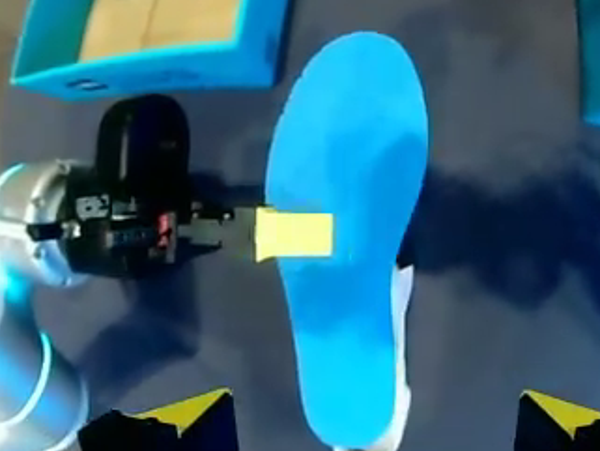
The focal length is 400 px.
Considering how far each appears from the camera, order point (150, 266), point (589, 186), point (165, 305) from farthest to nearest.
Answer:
point (165, 305)
point (589, 186)
point (150, 266)

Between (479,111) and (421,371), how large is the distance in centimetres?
34.7

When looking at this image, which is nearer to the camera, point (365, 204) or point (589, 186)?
point (365, 204)

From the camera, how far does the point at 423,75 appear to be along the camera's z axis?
0.450m

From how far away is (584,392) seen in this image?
0.426m

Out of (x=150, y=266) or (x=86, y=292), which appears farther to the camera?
(x=86, y=292)

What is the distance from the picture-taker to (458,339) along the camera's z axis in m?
0.463

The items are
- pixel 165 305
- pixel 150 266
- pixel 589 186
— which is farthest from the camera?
pixel 165 305

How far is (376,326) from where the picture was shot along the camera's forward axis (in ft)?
0.683

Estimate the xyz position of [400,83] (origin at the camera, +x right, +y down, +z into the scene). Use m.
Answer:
(0.055, -0.082, 0.210)

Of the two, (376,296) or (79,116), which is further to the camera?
(79,116)

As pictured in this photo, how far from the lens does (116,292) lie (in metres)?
0.564

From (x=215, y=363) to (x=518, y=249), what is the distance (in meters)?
0.444

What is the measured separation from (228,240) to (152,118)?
0.317 feet

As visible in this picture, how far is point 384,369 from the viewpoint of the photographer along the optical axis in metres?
0.212

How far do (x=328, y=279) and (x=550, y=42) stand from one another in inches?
18.17

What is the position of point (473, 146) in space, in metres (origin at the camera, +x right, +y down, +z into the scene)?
(0.210, -0.100, 0.443)

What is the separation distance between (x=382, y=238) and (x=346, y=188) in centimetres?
3.3

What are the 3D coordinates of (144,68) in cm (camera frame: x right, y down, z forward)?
(-19.1, -18.5, 41.8)

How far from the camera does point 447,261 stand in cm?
46.0

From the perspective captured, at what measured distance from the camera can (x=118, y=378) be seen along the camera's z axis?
1.903 feet

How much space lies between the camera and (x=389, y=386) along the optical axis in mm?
214

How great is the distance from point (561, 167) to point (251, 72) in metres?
0.404
